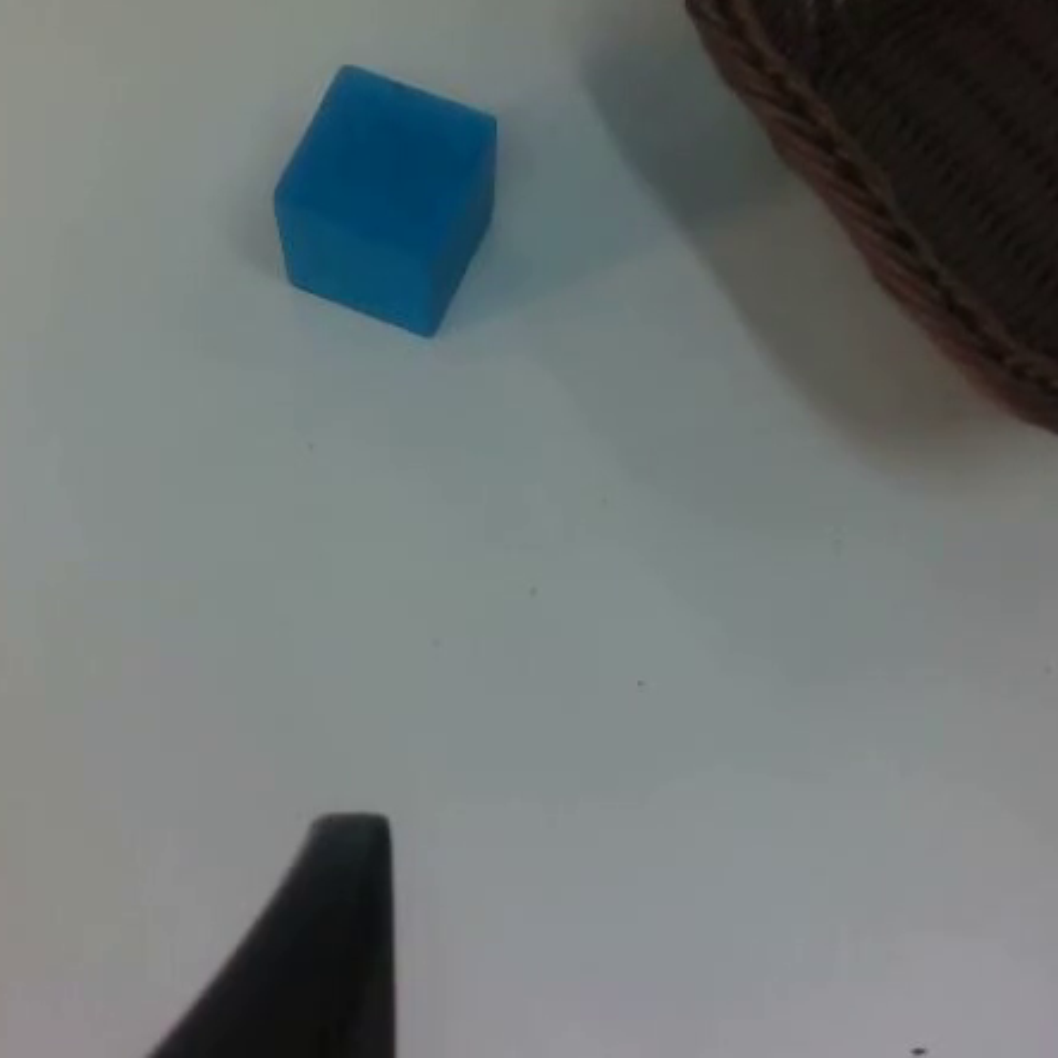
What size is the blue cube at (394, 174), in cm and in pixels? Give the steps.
Actual span ~ 6.6 cm
Opposite edges: (344, 304), (426, 92)
Span in the image = sqrt((426 - 344)**2 + (304 - 92)**2) = 227 px
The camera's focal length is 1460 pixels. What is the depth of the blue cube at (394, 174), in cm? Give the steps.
Depth = focal length * actual span / span in the image = 1460 * 6.6 / 227 = 42.4 cm
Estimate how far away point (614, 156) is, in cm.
47.3
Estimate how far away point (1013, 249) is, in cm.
44.3
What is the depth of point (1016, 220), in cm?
44.7
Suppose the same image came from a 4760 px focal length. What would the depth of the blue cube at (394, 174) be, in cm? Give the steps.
Depth = focal length * actual span / span in the image = 4760 * 6.6 / 227 = 138.4 cm
